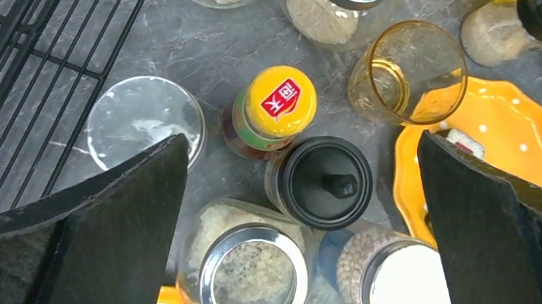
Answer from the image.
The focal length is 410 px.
Prompt: Horizontally in the photo, is the path from the black-lidded jar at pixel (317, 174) to the yellow tray at pixel (497, 116) to the right or to the left?
Response: right

Prompt: does moving the yellow tray at pixel (497, 116) to the yellow cap at pixel (281, 90) mean bringing it closer to the camera or farther from the camera?
Response: closer

Prompt: In image coordinates, is the yellow cap at pixel (281, 90) located right or left of the yellow tray at pixel (497, 116)?
Response: left

Prompt: Measured from the black-lidded jar, is the yellow cap at pixel (281, 90) up or down in the camera frame?
Response: up

Prompt: Is the yellow cap at pixel (281, 90) under 70 mm wide?
Response: yes

